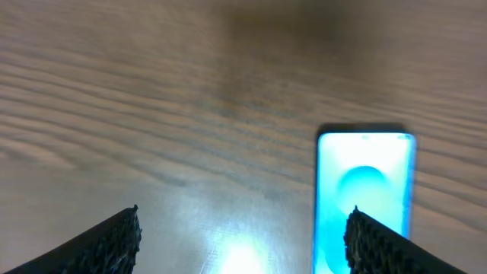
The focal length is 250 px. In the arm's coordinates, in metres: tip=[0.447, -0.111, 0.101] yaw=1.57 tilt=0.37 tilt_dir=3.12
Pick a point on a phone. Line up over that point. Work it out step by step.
Phone: at (366, 151)
Going straight down, the gripper lands at: (243, 166)
Error right in the picture ~ 0.097 m
Error up in the picture ~ 0.015 m
Picture right, in the arm's axes = (cos(yaw), sin(yaw)) = (cos(1.57), sin(1.57)) = (0.001, 1.000)
Picture up, in the arm's axes = (-sin(yaw), cos(yaw)) = (-1.000, 0.001)
Move = error right * picture right + error up * picture up = 0.097 * (0.001, 1.000) + 0.015 * (-1.000, 0.001) = (-0.015, 0.097) m
New position = tip + move = (0.447, -0.111) + (-0.015, 0.097) = (0.432, -0.014) m
Length of the move = sqrt((-0.015)**2 + 0.097**2) = 0.098 m
Lined up before moving (within 0.02 m)? 0.098 >= 0.02, so no
